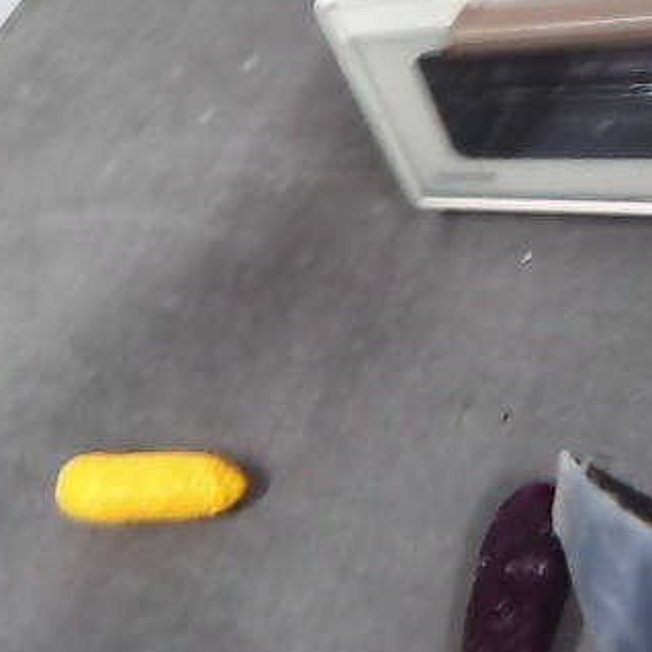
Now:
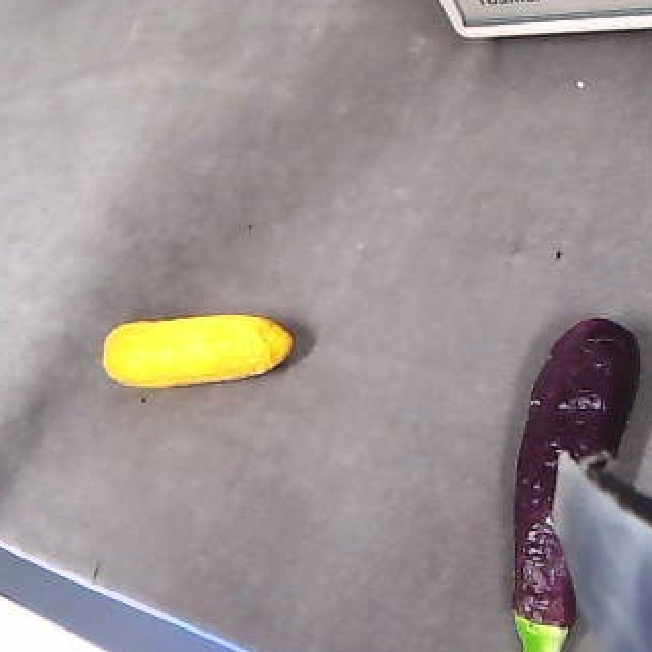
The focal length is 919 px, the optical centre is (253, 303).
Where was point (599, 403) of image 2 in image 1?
[543, 570]
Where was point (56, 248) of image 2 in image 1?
[15, 374]
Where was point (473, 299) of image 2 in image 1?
[424, 453]
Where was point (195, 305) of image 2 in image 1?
[151, 440]
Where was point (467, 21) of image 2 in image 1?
[423, 192]
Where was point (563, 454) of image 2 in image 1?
[507, 619]
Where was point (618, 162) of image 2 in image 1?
[561, 332]
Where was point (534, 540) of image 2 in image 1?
out of view
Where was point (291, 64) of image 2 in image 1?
[258, 214]
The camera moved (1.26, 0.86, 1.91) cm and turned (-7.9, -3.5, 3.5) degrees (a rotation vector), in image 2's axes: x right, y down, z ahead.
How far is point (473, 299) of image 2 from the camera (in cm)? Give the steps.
Same point in image 1: (424, 453)
Lens distortion: small
Corrected for the turn = (424, 453) rotated by (7.9, 3.5, -3.5) degrees = (485, 314)
Parallax in y = 314 - 299 = 15 px
Pixels from centre = 314 - 303 = 11 px
Depth = (focal length · move down - pixels from centre · move ahead) / parallax = (919 · 0.86 - 11 · 1.91) / 15 = (790.34 - 21.01) / 15 = 769.33 / 15 = 51.3 cm
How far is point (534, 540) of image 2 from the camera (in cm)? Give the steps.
Same point in image 1: out of view, so can't triangulate
Depth by eye ≈ 41.6 cm
